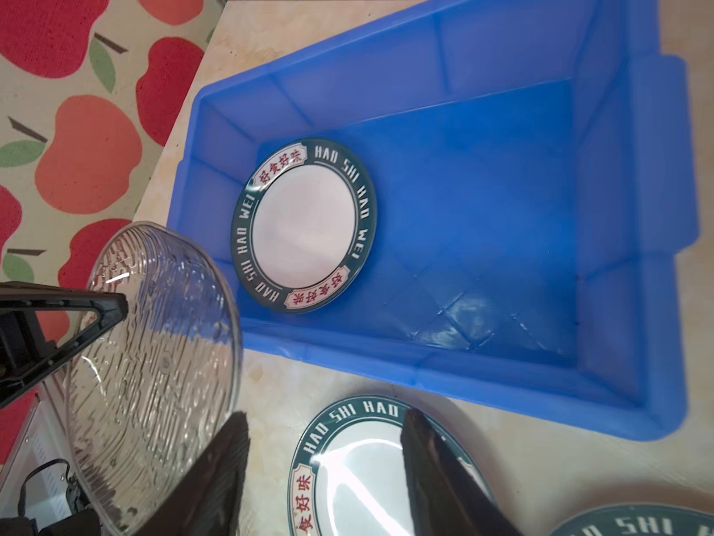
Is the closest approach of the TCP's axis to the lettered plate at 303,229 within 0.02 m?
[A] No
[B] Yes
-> A
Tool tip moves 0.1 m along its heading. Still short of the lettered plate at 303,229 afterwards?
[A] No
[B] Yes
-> B
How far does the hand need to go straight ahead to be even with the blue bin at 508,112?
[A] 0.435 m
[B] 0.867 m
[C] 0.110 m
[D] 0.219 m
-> D
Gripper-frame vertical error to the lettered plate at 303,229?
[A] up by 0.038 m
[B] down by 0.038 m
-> B
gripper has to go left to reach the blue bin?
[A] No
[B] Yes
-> A
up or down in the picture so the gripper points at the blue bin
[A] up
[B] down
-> A
